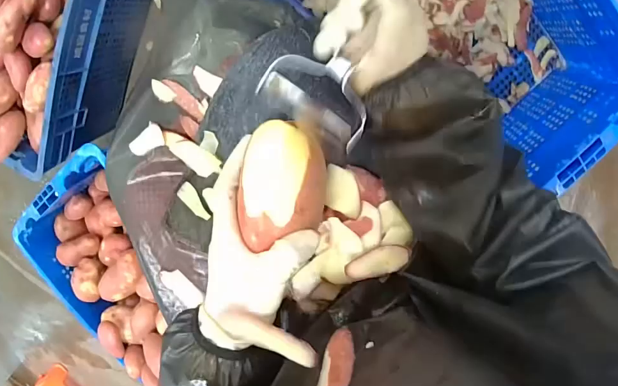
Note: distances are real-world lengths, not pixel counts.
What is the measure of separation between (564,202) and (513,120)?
10.44 inches

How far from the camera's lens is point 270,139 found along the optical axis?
28.9 centimetres

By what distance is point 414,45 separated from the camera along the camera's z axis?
278mm

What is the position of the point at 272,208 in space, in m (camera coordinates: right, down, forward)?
(-0.026, 0.011, 0.280)

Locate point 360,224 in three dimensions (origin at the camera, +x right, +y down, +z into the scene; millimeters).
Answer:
(44, 27, 330)

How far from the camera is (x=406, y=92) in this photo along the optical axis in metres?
0.283

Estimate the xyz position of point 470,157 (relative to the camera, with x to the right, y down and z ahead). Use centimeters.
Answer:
(12.3, -2.7, 27.8)

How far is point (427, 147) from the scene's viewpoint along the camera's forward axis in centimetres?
29.0

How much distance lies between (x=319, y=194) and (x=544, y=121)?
1.623 ft

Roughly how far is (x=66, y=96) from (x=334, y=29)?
547 millimetres

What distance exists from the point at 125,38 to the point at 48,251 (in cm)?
48.9

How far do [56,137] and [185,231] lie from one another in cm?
41.7

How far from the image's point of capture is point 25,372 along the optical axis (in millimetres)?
1491

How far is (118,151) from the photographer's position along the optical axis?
396mm

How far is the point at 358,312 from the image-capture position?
0.315m

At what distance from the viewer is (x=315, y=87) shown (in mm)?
335

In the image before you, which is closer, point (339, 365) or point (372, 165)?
point (339, 365)

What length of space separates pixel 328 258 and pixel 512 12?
628 mm

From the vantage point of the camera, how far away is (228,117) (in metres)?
0.328
